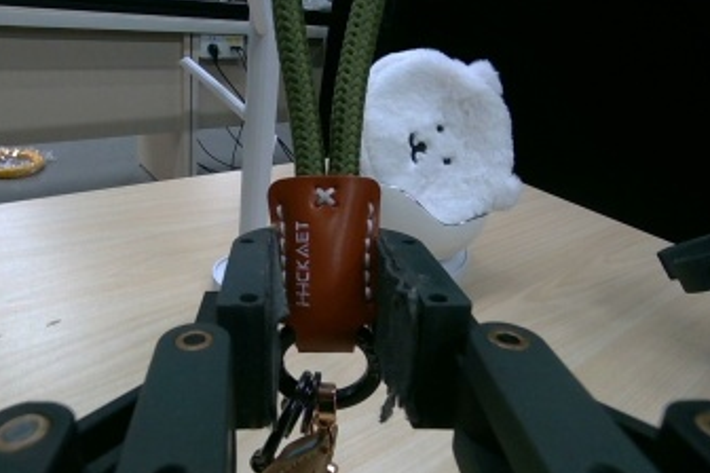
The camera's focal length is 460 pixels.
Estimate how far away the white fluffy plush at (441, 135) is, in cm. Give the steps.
Real size ≈ 12.9 cm
Edges: (441, 53), (441, 220)
Size in pixels = 220 - 53 = 167 px
Distance from the camera = focal length × real size / size in pixels = 460 × 12.9 / 167 = 35.5 cm
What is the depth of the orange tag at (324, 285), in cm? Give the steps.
Real size ≈ 3.9 cm
Edges: (324, 176), (324, 351)
Size in pixels = 351 - 176 = 175 px
Distance from the camera = focal length × real size / size in pixels = 460 × 3.9 / 175 = 10.3 cm
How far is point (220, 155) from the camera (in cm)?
224.6
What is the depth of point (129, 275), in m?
0.352
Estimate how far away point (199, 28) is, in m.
1.294
